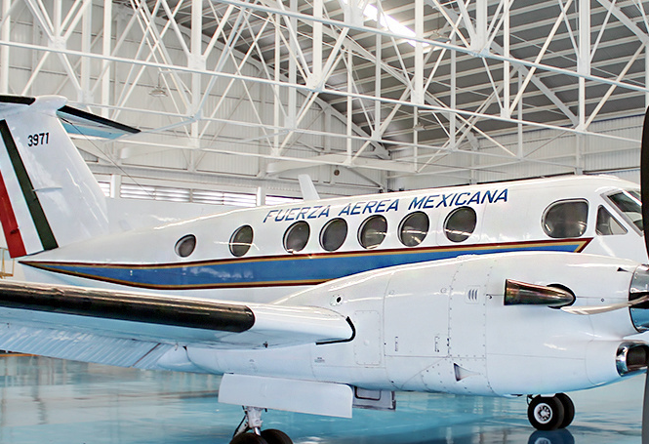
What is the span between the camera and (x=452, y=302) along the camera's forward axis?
267 inches

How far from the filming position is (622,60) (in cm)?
2776

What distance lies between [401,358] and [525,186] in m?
3.05

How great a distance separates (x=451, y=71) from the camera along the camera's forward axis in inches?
1111

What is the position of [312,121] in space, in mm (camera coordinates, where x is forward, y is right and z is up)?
(38096, -498, 4455)

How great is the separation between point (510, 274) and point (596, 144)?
27941 mm

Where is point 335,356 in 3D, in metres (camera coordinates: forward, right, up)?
(7.28, 0.10, -1.18)

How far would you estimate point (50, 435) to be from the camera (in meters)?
11.0

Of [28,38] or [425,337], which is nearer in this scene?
[425,337]

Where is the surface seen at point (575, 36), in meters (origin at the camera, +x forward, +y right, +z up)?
(27.53, 8.16, 6.00)

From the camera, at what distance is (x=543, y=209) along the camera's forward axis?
344 inches

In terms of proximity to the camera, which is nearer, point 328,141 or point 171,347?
point 171,347

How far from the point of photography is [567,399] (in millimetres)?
11775

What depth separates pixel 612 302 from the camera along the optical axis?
6246mm

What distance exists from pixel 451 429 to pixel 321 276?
344 cm

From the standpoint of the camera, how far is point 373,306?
7.25 metres

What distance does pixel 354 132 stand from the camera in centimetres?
3870

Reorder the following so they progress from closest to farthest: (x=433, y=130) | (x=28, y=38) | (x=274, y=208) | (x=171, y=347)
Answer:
(x=171, y=347) < (x=274, y=208) < (x=28, y=38) < (x=433, y=130)

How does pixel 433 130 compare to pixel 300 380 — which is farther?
pixel 433 130

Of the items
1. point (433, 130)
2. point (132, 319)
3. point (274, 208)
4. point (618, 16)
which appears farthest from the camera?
point (433, 130)

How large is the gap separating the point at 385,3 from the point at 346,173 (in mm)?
11574

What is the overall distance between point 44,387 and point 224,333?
38.9 ft

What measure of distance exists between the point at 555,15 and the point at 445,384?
22447 mm
